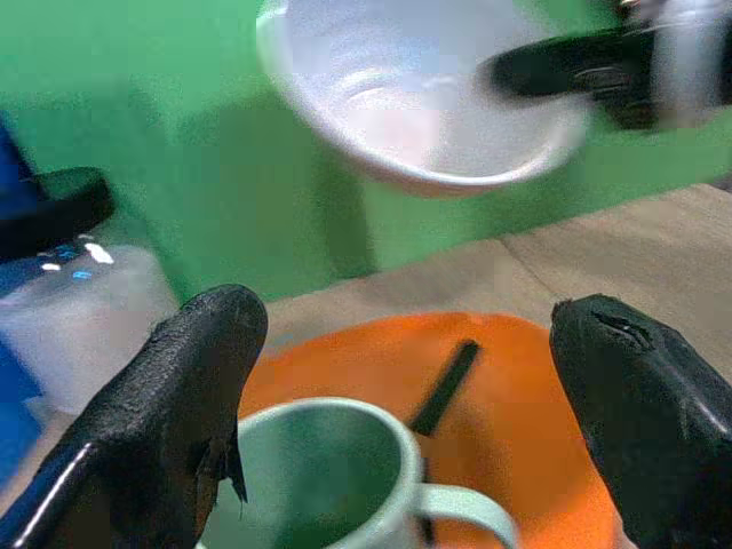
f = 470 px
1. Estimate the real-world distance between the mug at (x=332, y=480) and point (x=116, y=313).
~20.0 cm
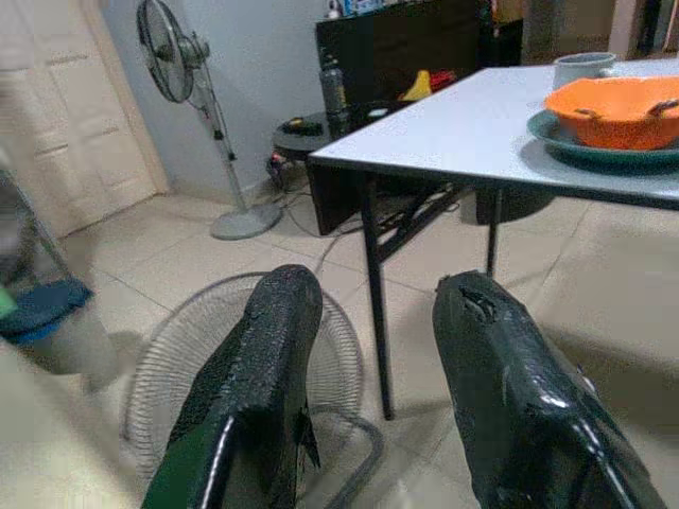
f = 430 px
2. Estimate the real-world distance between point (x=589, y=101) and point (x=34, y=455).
~68.7 cm
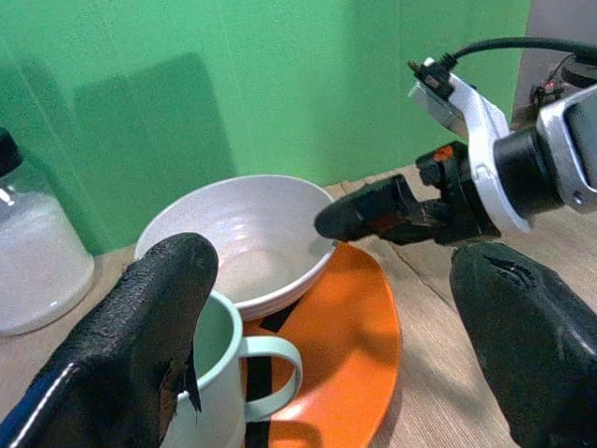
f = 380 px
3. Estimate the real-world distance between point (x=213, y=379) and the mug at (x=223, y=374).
~0.7 cm
